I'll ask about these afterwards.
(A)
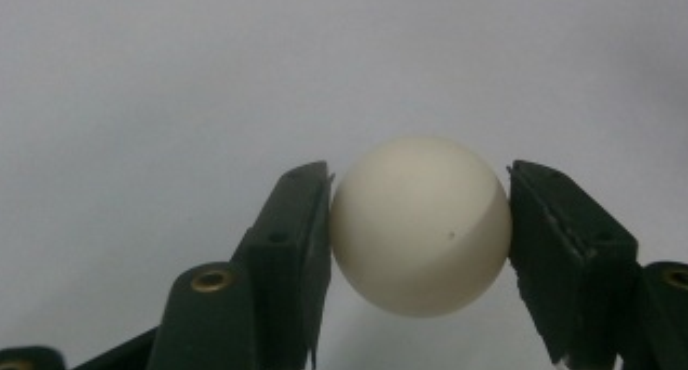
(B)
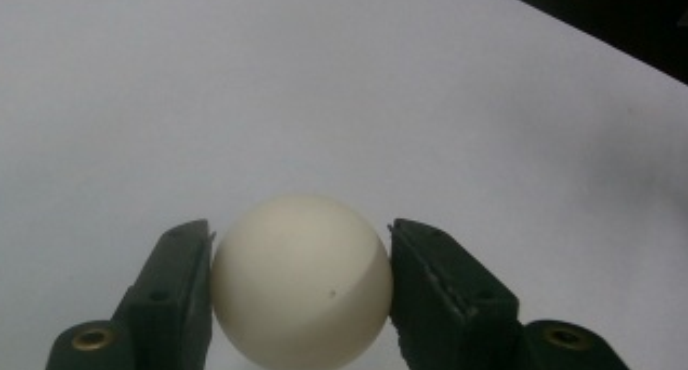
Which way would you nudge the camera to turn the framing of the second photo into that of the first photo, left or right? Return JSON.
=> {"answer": "left"}
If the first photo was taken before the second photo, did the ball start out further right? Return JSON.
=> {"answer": "yes"}
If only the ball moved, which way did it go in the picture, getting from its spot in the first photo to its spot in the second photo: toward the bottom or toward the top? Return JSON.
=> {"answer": "toward the bottom"}
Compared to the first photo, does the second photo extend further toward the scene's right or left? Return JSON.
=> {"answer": "right"}
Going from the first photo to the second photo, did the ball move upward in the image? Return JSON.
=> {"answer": "no"}
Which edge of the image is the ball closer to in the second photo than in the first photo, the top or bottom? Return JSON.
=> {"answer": "bottom"}
